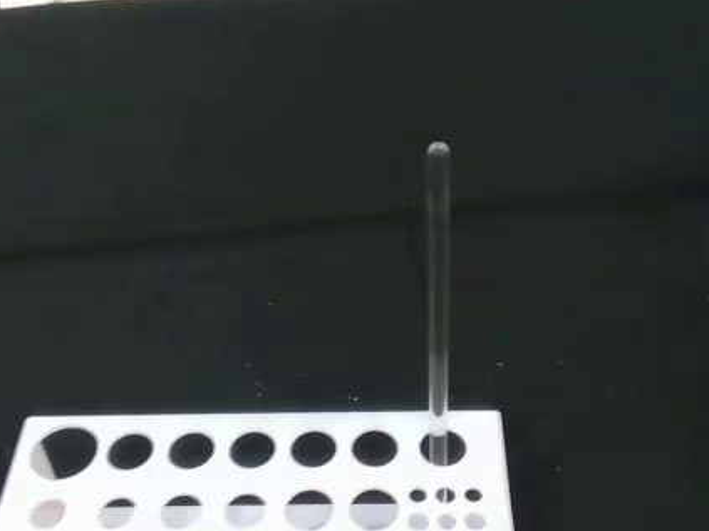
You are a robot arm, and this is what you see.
the spot at 319,431 z distance from camera: 48.4 cm
the spot at 111,183 range from camera: 76.1 cm
the spot at 478,76 depth value: 84.5 cm
